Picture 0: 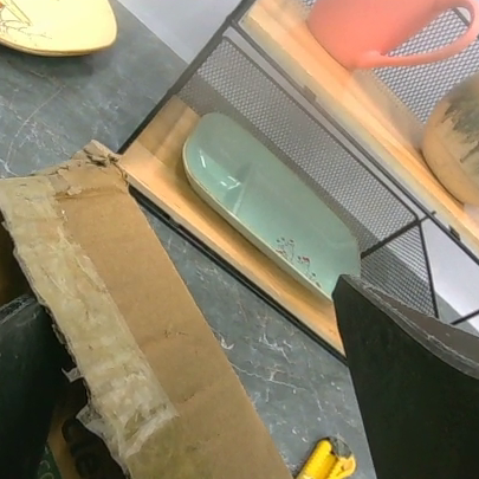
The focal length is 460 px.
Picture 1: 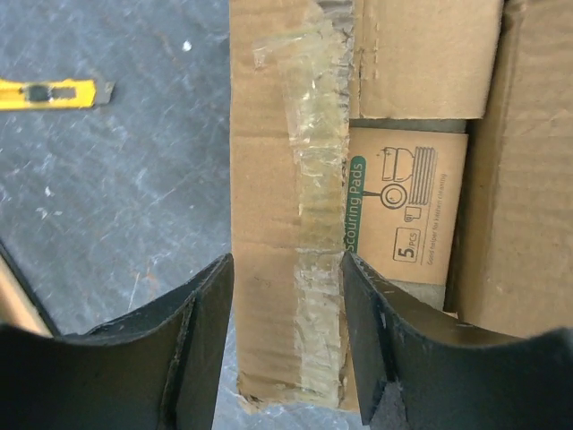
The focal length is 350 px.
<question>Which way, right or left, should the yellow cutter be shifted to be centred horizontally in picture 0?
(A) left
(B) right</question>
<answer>(A)</answer>
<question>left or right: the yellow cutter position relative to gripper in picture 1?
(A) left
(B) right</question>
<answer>(A)</answer>
